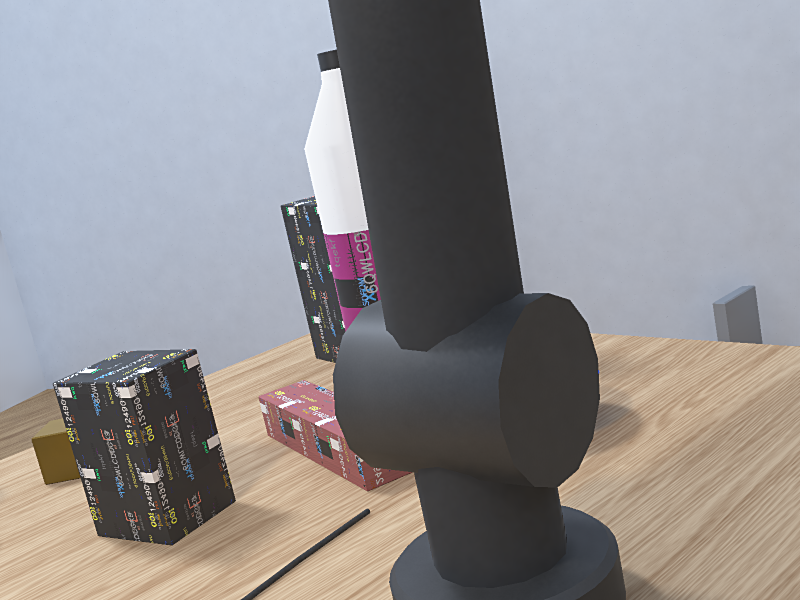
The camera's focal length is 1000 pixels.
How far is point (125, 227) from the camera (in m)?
4.56
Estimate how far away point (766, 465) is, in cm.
62.3
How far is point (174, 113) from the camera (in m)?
4.26
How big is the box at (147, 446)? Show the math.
Real span ~ 14.7 cm
Endpoints: (120, 352), (176, 542)
Apparent span = sqrt((176 - 120)**2 + (542 - 352)**2) = 198 px
